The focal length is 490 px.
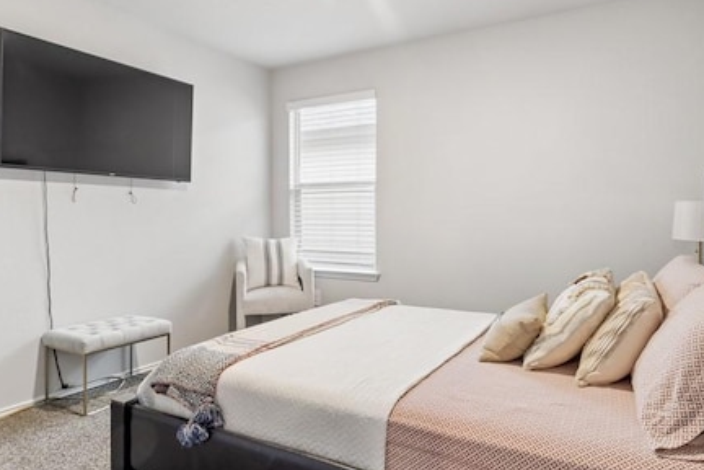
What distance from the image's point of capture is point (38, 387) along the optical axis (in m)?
3.02

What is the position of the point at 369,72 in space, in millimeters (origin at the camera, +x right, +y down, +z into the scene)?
(148, -1409, 4243)

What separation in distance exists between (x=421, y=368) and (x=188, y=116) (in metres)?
2.88

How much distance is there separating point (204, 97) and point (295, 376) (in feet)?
10.1

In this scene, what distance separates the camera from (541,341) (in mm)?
1815

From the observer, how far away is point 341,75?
4.40m

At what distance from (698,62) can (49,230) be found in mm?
4174

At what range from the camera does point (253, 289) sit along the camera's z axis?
410cm

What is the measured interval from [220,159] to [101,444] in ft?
8.13

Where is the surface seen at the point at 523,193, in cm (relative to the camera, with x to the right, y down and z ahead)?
(127, -31, 362)

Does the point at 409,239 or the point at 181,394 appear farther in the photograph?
the point at 409,239

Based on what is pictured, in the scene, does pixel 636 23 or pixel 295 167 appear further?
pixel 295 167

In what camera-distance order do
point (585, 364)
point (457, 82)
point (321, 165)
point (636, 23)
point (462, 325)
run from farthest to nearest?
point (321, 165) > point (457, 82) > point (636, 23) > point (462, 325) > point (585, 364)

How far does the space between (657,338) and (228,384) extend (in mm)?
1387

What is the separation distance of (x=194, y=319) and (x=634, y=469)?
139 inches

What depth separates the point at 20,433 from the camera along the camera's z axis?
2582 millimetres

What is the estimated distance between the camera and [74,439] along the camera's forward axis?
2502mm

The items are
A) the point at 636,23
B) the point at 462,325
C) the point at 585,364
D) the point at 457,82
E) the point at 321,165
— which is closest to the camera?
the point at 585,364

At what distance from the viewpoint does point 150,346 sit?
370cm

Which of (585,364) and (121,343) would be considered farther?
(121,343)

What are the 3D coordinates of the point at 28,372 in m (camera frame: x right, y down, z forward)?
(-1.93, 0.82, 2.97)

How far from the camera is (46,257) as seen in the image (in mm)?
3035

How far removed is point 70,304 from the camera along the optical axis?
10.4ft
